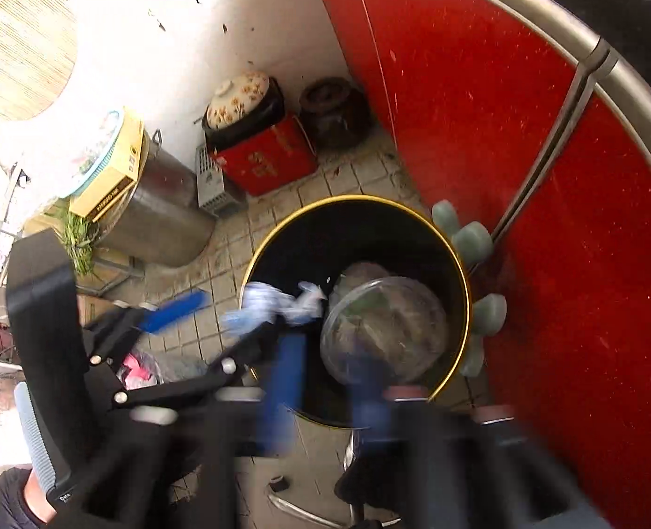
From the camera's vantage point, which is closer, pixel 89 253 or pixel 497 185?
pixel 497 185

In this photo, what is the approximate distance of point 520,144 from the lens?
0.565ft

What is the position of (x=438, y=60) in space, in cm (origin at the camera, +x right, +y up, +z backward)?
(11.9, 21.6, -22.9)

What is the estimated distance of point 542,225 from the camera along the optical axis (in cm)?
18.7

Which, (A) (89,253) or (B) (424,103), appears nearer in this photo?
(B) (424,103)

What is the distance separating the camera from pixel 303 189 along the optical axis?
925 mm

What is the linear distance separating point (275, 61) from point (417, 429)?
0.967 metres

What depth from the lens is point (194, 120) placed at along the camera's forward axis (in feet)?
2.757

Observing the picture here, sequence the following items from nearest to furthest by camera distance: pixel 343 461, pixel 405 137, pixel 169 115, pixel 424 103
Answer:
pixel 424 103 → pixel 405 137 → pixel 343 461 → pixel 169 115

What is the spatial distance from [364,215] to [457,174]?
153 mm

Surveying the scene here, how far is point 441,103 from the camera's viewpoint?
0.945ft

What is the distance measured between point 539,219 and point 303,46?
0.848 m

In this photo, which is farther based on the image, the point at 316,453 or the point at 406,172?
the point at 406,172

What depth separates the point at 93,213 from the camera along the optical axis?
63.3 centimetres

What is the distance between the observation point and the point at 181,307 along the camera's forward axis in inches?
8.07

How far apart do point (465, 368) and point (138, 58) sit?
104.8 cm

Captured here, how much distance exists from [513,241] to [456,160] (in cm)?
13.9

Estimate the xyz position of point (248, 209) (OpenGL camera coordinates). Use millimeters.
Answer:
(-270, 193, -971)

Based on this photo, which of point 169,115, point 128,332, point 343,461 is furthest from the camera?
point 169,115

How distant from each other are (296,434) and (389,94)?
891 millimetres

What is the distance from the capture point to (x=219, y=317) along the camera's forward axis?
2.951 feet

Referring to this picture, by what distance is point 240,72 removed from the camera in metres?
0.730

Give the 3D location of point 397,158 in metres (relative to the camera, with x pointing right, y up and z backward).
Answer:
(0.230, 0.338, -0.851)
